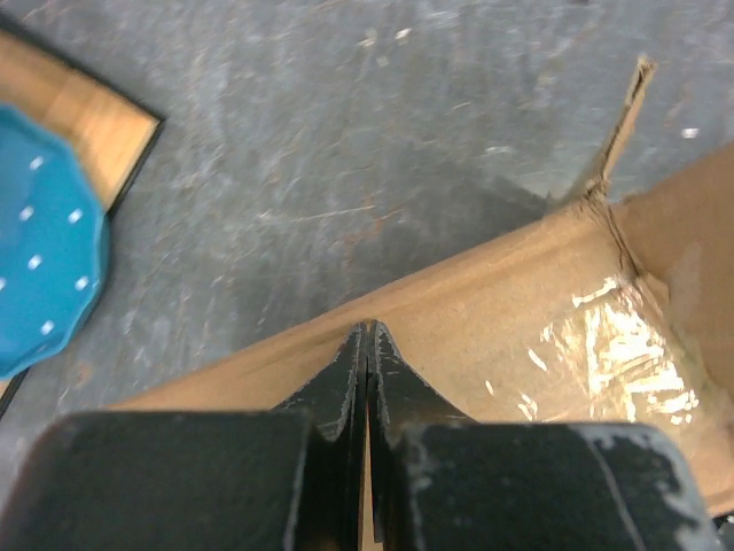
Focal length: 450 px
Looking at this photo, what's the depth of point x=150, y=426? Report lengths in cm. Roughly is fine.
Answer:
3 cm
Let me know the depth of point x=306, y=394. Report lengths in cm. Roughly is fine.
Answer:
9 cm
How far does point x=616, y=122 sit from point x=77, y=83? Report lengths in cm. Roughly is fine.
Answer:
38 cm
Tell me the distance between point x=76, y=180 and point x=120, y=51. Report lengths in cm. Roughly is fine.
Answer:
11 cm
